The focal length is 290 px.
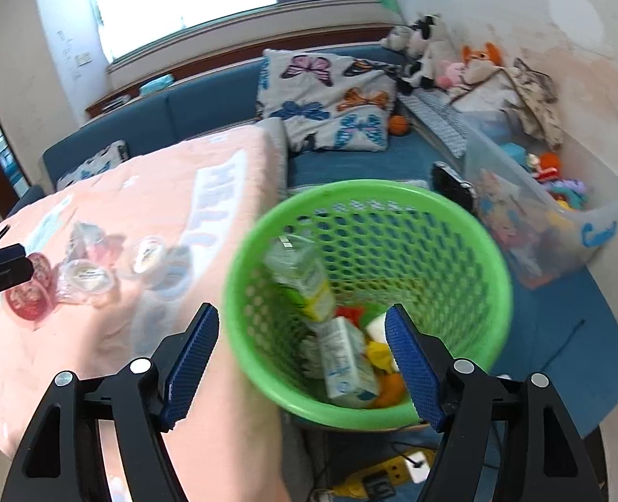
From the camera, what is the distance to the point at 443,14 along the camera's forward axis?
0.808m

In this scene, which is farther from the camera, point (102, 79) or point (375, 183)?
point (102, 79)

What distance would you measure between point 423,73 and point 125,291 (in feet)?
3.848

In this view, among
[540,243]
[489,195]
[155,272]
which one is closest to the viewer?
[155,272]

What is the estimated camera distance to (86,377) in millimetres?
215

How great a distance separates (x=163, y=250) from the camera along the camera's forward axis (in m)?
0.303

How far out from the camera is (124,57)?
57.09 inches

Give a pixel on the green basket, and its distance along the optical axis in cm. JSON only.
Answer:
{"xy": [493, 273], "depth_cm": 23.0}

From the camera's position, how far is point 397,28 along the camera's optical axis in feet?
3.167

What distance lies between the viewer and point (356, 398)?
0.319 meters

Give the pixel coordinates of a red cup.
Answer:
(30, 290)

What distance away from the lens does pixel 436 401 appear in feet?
0.218

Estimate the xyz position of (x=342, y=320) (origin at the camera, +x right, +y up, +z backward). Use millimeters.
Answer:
(43, -92, -367)

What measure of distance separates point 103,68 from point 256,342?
2338mm

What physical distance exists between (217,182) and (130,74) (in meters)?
1.983

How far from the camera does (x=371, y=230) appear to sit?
0.371m

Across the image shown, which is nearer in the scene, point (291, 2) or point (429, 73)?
point (429, 73)

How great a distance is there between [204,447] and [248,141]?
50.2cm

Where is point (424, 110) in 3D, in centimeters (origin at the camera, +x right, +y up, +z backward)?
(44.8, 53.1, -94.1)

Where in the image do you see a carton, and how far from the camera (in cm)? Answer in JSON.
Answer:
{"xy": [343, 364], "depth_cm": 33.0}
